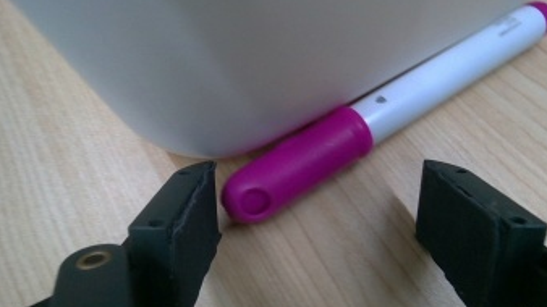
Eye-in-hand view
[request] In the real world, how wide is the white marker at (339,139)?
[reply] Approximately 14mm.
